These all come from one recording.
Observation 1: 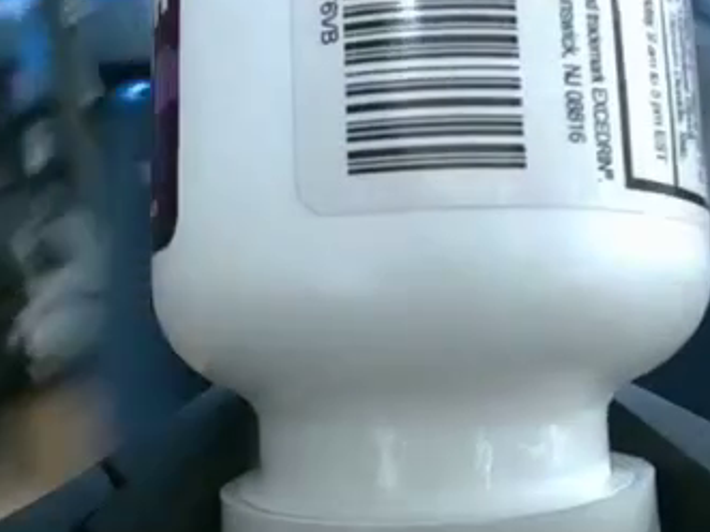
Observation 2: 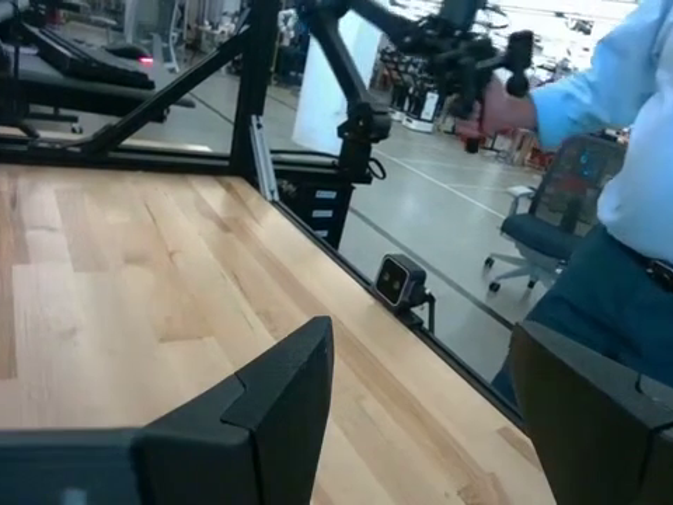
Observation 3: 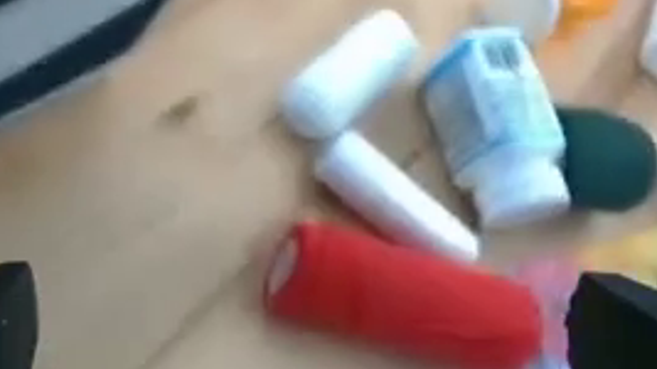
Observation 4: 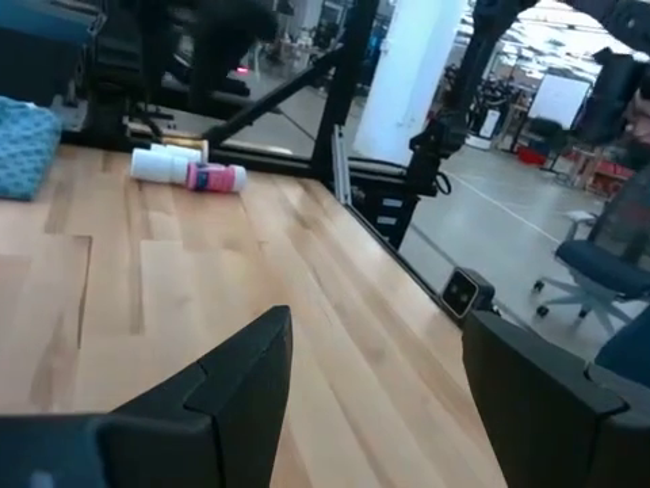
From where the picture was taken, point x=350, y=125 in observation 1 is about 7 cm away.
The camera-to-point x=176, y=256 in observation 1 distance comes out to 7 cm.
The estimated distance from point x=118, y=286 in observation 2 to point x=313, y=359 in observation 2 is 39 cm.
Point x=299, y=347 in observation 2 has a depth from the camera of 9 cm.
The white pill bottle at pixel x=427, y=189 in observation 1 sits 6 cm from the camera.
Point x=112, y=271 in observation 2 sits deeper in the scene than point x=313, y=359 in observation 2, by 36 cm.
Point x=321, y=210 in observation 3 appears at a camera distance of 34 cm.
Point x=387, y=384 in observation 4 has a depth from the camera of 36 cm.
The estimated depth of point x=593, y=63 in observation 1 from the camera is 7 cm.
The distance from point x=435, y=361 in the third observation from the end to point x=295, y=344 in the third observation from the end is 35 cm.
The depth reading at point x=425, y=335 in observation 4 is 45 cm.
